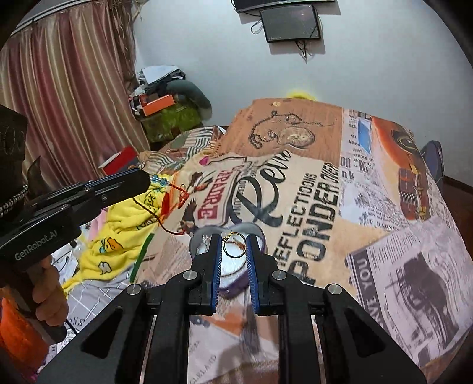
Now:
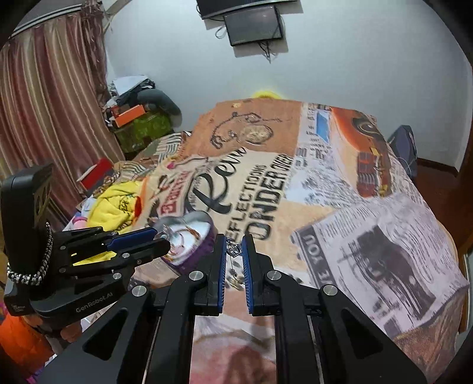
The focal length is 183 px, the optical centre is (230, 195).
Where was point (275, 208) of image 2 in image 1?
[331, 226]
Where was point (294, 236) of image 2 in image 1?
[348, 259]
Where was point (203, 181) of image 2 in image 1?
[248, 185]
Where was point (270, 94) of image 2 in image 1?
[305, 96]
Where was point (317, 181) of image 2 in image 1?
[368, 199]
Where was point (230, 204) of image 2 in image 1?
[281, 217]
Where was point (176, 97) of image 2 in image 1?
[207, 90]
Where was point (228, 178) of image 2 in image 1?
[278, 185]
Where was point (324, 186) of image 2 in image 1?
[374, 205]
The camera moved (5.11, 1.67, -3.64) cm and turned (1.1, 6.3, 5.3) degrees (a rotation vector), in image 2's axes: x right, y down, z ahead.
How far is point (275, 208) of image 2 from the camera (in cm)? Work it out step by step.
Match in image 1: (331, 226)
Lens distortion: too large to triangulate
Depth ≈ 28.3 cm
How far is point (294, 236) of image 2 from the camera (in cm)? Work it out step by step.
Match in image 1: (348, 259)
Lens distortion: too large to triangulate
Depth ≈ 25.0 cm
